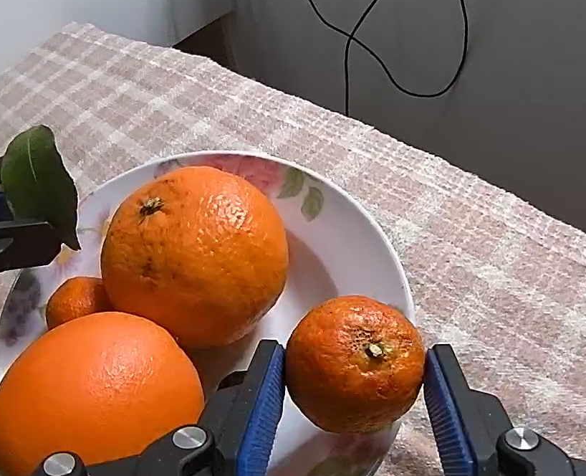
The small mandarin at <79, 300> sits 160 millimeters from the camera.
The leaf at <36, 177> sits 146 millimeters from the camera.
From the camera's viewpoint, the farther of the flowered white plate at <347, 234> and point <280, 88> is point <280, 88>.
